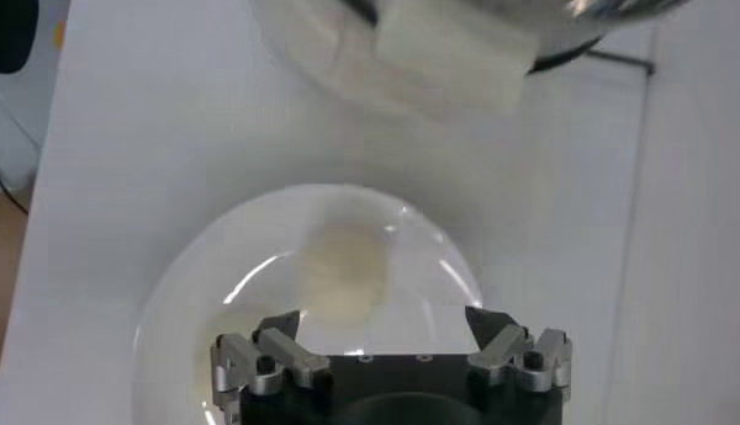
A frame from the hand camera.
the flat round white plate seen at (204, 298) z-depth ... 13.1 inches.
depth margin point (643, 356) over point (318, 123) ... 3.5 inches.
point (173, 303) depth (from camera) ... 12.5 inches.
